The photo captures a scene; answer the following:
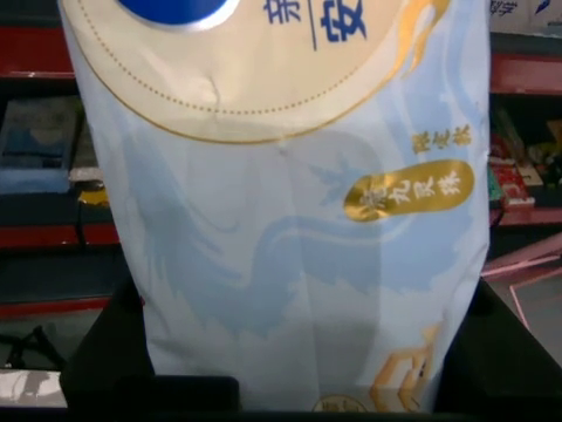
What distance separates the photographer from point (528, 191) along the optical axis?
88.9 centimetres

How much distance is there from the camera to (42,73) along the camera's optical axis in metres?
0.322

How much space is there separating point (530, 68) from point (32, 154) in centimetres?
74.6

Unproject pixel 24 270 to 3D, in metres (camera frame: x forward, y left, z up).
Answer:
(0.991, 0.689, -0.159)

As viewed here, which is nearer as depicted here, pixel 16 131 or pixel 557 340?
pixel 16 131

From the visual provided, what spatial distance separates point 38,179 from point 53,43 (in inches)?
16.66

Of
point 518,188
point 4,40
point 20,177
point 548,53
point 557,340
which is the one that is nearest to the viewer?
point 4,40

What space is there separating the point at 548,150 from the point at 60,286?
4.214ft

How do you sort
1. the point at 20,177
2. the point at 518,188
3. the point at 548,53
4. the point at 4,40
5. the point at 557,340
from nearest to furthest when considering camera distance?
the point at 4,40, the point at 548,53, the point at 20,177, the point at 518,188, the point at 557,340

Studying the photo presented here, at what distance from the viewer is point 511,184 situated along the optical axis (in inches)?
34.67

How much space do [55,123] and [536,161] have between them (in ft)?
3.439

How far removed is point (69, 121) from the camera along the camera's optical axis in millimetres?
701

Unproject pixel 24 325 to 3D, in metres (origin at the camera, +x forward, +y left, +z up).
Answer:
(1.009, 0.702, -0.312)

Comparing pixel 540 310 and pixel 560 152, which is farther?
pixel 540 310

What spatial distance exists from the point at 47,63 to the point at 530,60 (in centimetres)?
47.9

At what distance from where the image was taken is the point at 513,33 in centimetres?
42.3

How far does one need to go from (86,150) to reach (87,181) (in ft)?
0.186

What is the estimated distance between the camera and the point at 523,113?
0.994 metres

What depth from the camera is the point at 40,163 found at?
651 millimetres

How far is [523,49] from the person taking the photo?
1.379 ft

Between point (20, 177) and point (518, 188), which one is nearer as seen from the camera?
point (20, 177)

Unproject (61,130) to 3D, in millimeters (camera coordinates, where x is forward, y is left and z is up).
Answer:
(688, 406, 148)

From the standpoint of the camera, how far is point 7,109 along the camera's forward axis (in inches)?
26.74
